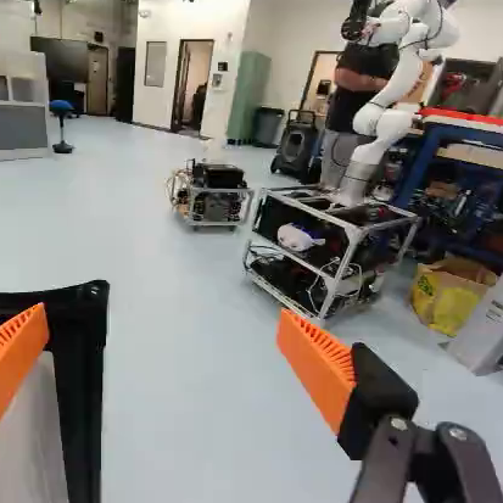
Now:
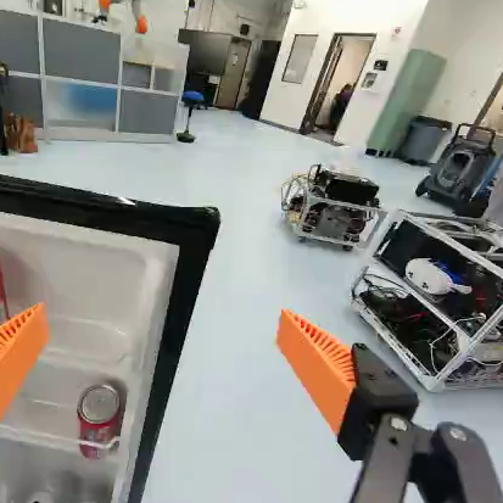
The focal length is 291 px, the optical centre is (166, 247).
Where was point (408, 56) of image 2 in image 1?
[242, 57]
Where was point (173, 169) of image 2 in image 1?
[56, 183]
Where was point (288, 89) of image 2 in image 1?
[151, 92]
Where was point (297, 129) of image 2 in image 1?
[168, 128]
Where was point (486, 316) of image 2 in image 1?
[340, 258]
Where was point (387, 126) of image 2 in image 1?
[239, 118]
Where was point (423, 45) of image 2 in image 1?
[251, 47]
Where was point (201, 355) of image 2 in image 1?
[128, 365]
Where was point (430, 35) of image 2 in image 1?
[256, 38]
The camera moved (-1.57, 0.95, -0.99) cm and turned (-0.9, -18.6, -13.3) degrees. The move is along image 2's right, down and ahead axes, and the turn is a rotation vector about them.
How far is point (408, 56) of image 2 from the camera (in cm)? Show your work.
In image 1: (242, 57)
Lens distortion: too large to triangulate
Depth by eye: about 502.1 cm
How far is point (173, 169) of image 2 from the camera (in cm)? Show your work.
In image 1: (56, 183)
Lens distortion: small
Without the rotation = (56, 183) rotated by (0.9, 18.6, 13.3) degrees = (171, 170)
Shift in x = 171 - 173 = -2 px, too small to triangulate
Depth by eye: about 307.4 cm
